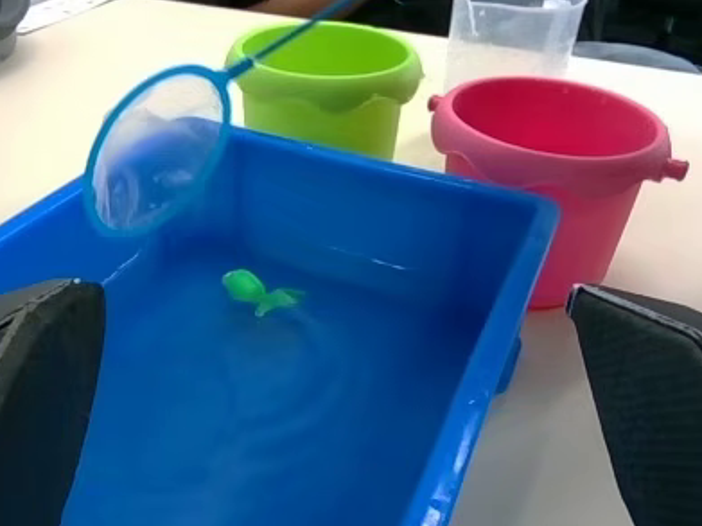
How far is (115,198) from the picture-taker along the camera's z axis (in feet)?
0.841

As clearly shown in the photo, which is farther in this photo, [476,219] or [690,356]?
[476,219]

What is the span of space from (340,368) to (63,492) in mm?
215

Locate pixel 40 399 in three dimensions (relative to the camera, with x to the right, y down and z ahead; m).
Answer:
(-0.031, 0.013, 0.068)

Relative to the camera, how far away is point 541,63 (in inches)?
14.78

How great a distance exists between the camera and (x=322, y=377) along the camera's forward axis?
286 mm

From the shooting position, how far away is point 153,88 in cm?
25.0

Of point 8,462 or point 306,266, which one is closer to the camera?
point 8,462

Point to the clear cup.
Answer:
[514,31]

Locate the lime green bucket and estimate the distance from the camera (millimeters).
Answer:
(324, 78), 330 millimeters

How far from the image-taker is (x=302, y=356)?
0.295m

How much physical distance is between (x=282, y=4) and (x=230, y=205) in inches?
29.20

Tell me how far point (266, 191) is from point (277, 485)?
14.0 centimetres

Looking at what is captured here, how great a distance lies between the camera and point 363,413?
0.270 meters

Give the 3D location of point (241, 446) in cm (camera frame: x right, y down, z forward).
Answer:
(-4.0, 6.6, 25.3)

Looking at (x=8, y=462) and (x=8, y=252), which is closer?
(x=8, y=462)

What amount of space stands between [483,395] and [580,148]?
17.3 centimetres

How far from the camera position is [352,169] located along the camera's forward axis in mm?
305

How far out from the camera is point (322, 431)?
0.261 meters
